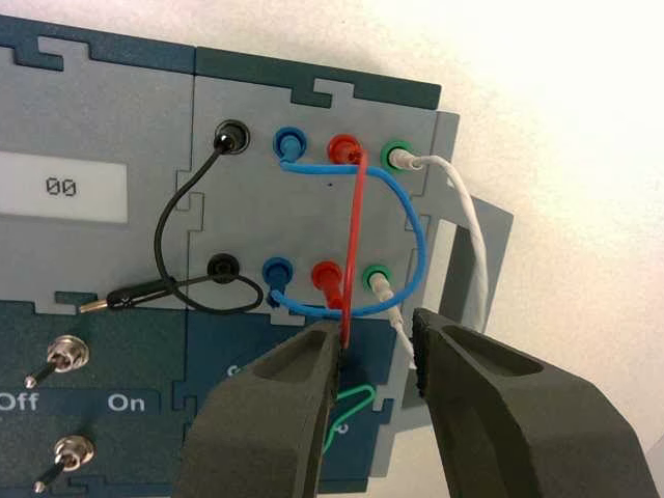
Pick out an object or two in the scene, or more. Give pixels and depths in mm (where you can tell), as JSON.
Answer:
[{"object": "loose black plug", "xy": [127, 300], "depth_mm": 193}, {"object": "red wire", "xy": [356, 220]}]

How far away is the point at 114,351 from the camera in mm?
202

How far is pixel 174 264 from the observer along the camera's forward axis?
19.3 cm

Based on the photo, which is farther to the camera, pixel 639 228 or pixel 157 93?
pixel 639 228

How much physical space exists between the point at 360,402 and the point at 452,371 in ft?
0.37

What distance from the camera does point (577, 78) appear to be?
0.28 m

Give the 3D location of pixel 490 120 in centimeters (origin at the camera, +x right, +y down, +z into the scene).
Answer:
(10.2, -8.2, 28.0)

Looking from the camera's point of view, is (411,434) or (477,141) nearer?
(477,141)

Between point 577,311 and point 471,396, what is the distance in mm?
295

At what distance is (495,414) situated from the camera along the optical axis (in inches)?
3.06

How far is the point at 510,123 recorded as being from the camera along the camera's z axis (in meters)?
0.28

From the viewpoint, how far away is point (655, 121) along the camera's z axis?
0.964ft

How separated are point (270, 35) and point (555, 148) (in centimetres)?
19.7

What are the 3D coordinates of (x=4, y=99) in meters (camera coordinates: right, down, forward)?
(-0.120, -0.055, 0.165)

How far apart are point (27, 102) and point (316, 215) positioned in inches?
4.60

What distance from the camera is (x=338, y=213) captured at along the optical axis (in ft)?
0.64

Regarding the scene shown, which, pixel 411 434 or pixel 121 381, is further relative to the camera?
pixel 411 434

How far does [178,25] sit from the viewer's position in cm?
24.2
